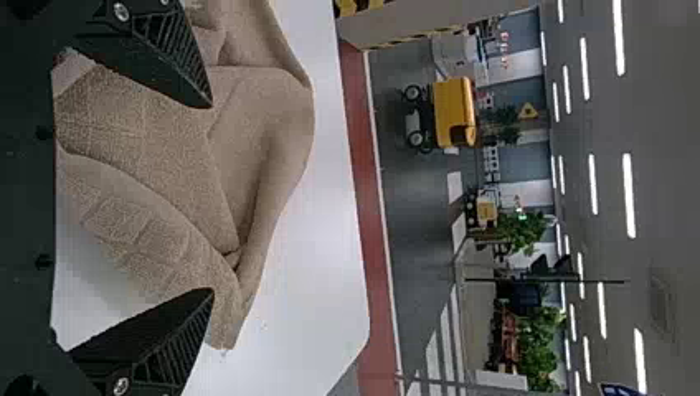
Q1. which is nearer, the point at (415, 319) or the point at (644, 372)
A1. The point at (415, 319).

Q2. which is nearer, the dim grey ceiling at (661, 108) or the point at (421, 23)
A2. The point at (421, 23).

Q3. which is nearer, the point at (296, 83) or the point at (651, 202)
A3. The point at (296, 83).

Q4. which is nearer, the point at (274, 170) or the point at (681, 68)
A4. The point at (274, 170).

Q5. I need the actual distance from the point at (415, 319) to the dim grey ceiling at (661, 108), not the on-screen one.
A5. Around 3.66 metres.

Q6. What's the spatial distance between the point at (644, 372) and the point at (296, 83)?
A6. Around 7.05 metres.

